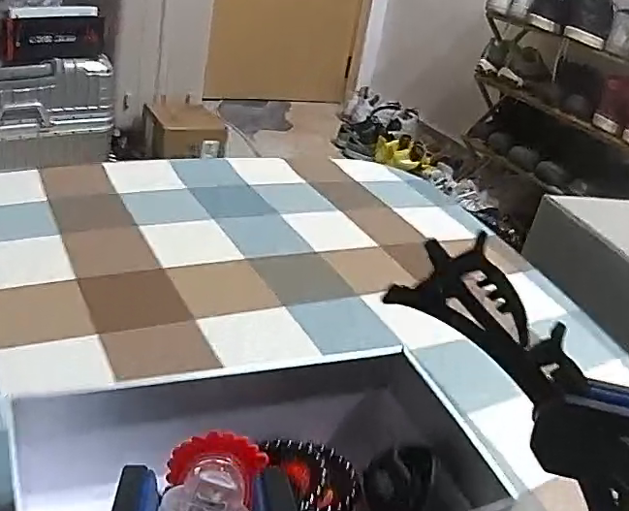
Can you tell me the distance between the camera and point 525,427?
0.355m

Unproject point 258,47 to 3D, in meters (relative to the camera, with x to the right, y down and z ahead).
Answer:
(-0.200, -0.847, 2.314)

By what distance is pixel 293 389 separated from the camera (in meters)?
0.263

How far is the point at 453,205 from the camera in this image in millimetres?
653

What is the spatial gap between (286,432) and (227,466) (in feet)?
0.551

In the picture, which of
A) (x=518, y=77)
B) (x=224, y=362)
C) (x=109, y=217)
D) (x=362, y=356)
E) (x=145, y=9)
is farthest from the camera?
(x=518, y=77)

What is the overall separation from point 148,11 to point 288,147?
0.675 meters

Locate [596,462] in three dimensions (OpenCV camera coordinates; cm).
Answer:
(6.9, 4.5, 12.5)

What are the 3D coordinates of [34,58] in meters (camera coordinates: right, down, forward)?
(-0.638, -0.490, 1.255)

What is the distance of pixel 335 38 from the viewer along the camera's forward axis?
2469 mm

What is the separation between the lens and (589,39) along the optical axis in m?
1.394

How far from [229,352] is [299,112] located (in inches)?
84.64

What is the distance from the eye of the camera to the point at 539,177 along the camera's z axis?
5.341 feet

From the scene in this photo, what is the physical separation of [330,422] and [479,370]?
0.148 metres

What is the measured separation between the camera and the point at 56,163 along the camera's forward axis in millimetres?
1374

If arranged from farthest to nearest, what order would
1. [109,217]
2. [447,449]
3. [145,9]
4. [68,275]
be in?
[145,9]
[109,217]
[68,275]
[447,449]

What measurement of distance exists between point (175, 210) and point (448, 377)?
0.264 m

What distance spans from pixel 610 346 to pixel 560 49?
1412mm

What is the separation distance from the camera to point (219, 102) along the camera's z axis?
2340 mm

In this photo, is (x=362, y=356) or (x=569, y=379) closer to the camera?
(x=569, y=379)

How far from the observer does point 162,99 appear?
65.69 inches

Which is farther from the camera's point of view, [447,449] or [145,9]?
[145,9]

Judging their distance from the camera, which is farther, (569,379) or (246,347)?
(246,347)
